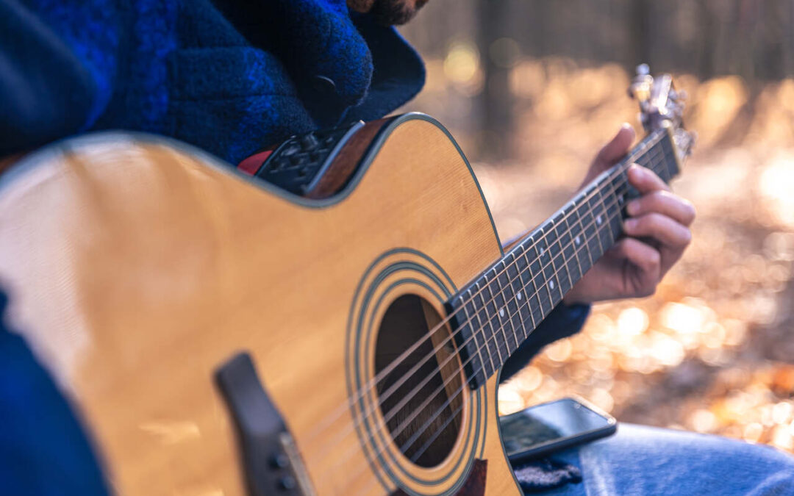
Okay, the guitar headstock versus the smartphone: which one's closer to the camera?
Answer:
The smartphone
